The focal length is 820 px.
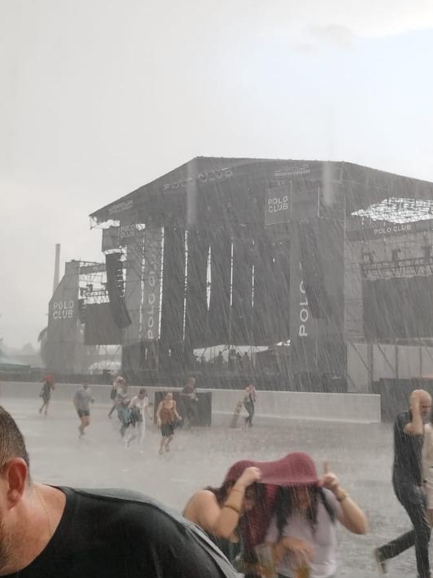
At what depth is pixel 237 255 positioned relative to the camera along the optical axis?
3762 cm

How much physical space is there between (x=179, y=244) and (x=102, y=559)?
37.5m

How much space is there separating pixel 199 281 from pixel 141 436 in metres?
18.9

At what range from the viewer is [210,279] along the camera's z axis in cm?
3787

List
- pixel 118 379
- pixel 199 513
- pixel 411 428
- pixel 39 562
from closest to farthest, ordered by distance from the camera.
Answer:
pixel 39 562, pixel 199 513, pixel 411 428, pixel 118 379

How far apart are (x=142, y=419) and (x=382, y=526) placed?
10.5 m

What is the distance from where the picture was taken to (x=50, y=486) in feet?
4.67

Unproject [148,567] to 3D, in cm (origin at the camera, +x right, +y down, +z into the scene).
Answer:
(-10, 42, 132)

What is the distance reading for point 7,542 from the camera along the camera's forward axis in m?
1.28

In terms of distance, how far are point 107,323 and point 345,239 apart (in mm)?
14606

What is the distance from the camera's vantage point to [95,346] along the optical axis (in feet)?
155

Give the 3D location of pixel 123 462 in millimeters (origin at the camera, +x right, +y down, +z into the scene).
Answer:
(-1621, 2981, 15051)

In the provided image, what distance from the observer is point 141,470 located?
13.9 meters

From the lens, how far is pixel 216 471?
13818 millimetres

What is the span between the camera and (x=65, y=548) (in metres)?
1.34

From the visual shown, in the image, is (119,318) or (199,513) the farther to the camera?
(119,318)

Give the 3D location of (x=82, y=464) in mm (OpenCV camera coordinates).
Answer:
(-2301, 2970, 14889)

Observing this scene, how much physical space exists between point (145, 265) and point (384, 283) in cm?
1244

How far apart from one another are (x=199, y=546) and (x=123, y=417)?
1848cm

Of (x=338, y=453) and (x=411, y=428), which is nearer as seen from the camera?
(x=411, y=428)

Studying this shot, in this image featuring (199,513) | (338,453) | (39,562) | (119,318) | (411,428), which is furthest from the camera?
(119,318)

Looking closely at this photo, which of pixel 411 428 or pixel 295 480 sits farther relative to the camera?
pixel 411 428

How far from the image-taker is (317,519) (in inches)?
135
